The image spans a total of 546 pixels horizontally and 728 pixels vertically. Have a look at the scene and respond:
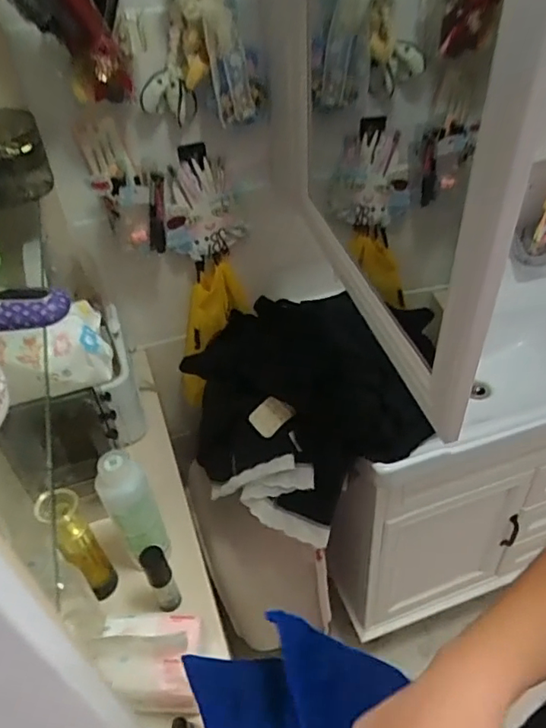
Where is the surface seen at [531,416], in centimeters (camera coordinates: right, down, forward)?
(45.2, 9.2, 94.1)

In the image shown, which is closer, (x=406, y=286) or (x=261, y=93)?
(x=261, y=93)

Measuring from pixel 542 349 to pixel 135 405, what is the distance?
33.83 inches

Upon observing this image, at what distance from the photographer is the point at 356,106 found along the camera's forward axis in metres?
0.919

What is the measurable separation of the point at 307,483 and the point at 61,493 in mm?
379

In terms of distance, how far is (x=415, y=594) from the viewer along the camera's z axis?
1258mm

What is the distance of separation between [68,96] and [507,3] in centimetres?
64.0

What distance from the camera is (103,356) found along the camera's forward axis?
0.698 meters

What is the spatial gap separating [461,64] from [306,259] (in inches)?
16.53

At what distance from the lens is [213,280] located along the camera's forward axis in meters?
1.019

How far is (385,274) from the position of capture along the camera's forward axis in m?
1.125

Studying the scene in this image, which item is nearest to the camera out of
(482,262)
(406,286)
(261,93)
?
(482,262)

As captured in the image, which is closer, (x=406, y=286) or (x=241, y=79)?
(x=241, y=79)

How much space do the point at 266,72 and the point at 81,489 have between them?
0.708 meters

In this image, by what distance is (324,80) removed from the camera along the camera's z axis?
83.0 cm

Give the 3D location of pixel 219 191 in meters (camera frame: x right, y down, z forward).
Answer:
(-0.095, -0.304, 0.951)

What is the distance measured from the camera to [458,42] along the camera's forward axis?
0.760m

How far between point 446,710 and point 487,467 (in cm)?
71.4

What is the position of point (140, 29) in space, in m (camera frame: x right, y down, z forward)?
(-0.179, -0.452, 0.727)

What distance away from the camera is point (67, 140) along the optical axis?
83.5cm

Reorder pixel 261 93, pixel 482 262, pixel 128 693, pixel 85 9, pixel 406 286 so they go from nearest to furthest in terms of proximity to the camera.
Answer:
pixel 482 262 < pixel 128 693 < pixel 85 9 < pixel 261 93 < pixel 406 286

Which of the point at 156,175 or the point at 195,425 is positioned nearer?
the point at 156,175

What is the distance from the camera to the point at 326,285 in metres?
1.142
